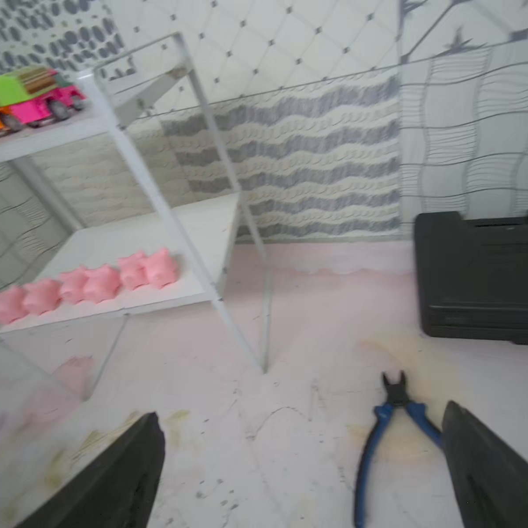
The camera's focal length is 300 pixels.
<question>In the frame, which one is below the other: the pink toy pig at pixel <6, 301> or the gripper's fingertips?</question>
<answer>the gripper's fingertips</answer>
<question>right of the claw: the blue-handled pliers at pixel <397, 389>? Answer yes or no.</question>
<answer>yes</answer>
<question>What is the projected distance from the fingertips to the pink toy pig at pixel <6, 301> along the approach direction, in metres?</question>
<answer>0.223 metres</answer>
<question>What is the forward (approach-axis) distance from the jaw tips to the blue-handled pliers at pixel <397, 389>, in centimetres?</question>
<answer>18.3 centimetres</answer>
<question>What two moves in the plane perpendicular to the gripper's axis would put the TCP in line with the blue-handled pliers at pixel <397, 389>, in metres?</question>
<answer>right: 0.111 metres / down: 0.193 metres</answer>
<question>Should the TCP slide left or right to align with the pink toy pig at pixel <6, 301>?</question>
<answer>left</answer>
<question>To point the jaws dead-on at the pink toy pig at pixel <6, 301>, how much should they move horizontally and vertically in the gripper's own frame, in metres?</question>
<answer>left: 0.347 metres / down: 0.109 metres</answer>
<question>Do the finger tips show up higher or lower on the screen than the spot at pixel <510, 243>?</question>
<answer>lower</answer>
